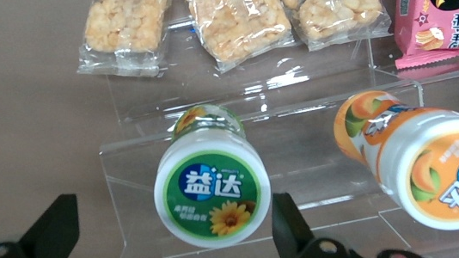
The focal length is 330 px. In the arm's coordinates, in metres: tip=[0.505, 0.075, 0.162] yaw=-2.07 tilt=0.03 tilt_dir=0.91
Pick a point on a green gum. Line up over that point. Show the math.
Green gum: pixel (211, 184)
Spot straight below the gripper: (178, 196)
Gap right in the image ≈ 0.016 m
Gap up in the image ≈ 0.006 m
Image right, in the arm's axes = (cos(yaw), sin(yaw)) = (cos(-2.07), sin(-2.07)) = (-0.479, -0.878)
Image up, in the arm's axes = (-sin(yaw), cos(yaw)) = (0.878, -0.479)
Move = gap right × image right + gap up × image up = 0.016 × (-0.479, -0.878) + 0.006 × (0.878, -0.479) = (-0.002, -0.017) m
Goal = tip + move = (0.505, 0.075) + (-0.002, -0.017) = (0.503, 0.058) m
Length of the move = √((-0.002)² + (-0.017)²) = 0.017 m
Lined up to begin with (within 0.02 m)? 0.017 < 0.02, so yes
